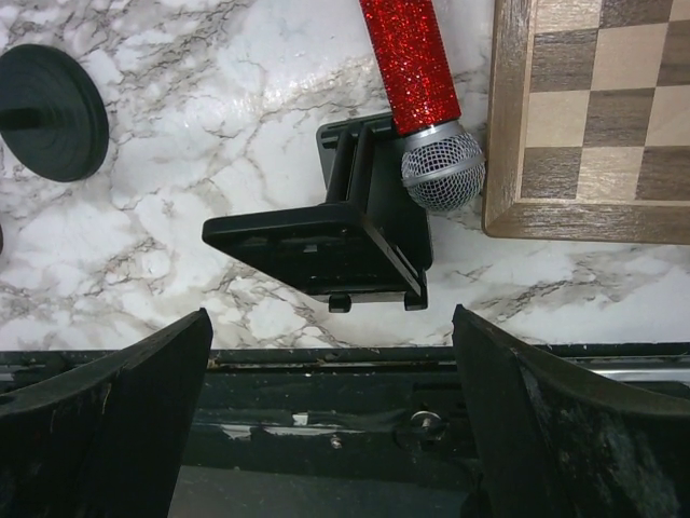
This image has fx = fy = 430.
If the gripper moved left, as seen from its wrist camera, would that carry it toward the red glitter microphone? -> no
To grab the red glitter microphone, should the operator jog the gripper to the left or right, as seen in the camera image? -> right
